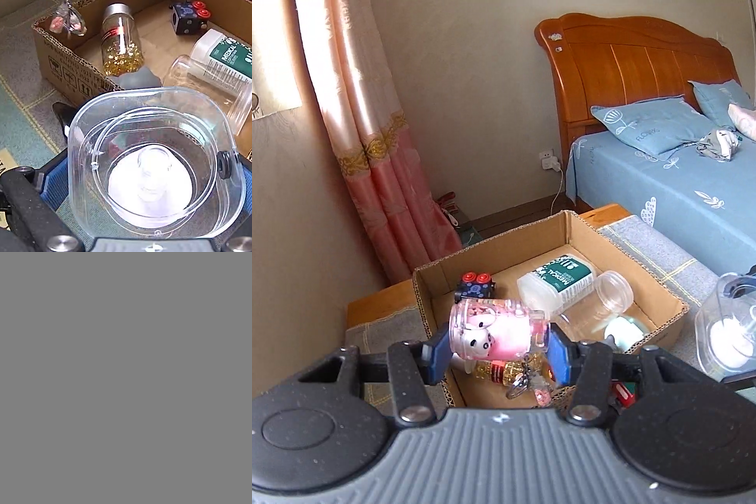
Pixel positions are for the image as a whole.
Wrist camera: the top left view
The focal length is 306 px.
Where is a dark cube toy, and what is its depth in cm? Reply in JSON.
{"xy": [189, 15], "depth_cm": 40.6}
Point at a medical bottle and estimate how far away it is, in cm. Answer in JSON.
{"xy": [230, 58], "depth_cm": 32.5}
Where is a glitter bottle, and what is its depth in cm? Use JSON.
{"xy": [121, 46], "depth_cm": 32.6}
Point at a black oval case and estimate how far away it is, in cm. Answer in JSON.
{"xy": [64, 113], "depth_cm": 31.3}
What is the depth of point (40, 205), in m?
0.070
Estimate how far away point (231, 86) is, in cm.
32.3
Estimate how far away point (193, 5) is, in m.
0.428
